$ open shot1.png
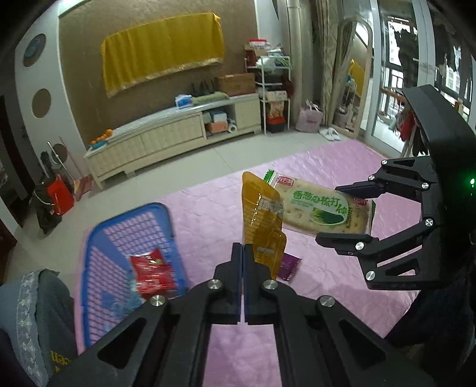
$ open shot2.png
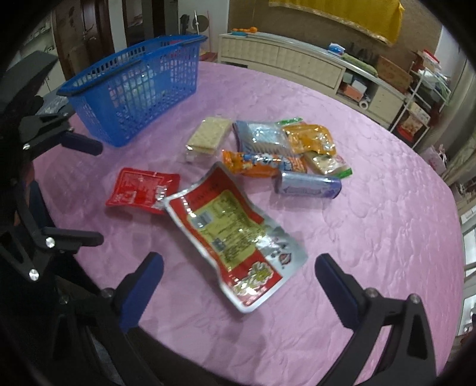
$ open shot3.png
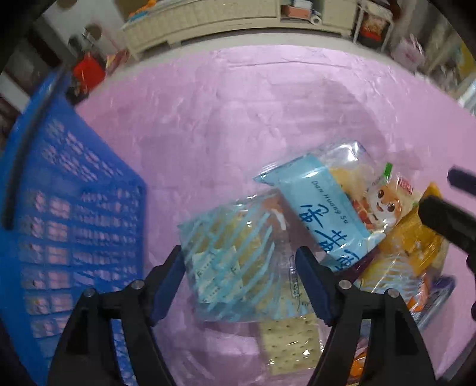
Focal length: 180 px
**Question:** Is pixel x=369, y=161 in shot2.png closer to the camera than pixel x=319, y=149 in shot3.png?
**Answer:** No

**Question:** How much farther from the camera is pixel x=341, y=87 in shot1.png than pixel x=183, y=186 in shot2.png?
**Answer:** 56.8 inches

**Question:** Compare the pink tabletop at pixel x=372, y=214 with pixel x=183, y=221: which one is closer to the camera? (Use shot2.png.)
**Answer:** Pixel x=183, y=221

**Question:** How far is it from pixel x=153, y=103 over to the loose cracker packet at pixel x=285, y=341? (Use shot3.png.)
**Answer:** 10.6 inches

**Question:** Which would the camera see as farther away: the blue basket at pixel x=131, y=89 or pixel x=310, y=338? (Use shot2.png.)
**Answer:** The blue basket at pixel x=131, y=89

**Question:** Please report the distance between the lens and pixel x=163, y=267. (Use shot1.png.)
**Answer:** 10.9 inches

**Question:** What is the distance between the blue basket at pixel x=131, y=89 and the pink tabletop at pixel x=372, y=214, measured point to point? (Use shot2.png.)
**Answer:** 14.5 inches

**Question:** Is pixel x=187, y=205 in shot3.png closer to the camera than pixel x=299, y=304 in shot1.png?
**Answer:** No

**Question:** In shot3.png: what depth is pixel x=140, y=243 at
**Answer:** 5.4 inches

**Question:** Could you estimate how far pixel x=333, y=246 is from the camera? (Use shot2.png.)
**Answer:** 6.9 inches

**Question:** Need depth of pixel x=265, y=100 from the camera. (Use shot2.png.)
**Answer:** 12.3 inches

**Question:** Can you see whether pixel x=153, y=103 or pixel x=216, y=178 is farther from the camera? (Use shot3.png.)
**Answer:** Pixel x=153, y=103

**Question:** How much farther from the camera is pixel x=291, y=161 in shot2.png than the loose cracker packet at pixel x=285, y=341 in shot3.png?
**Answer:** 3.9 inches

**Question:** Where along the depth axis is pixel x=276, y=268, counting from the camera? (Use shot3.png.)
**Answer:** 3.8 inches

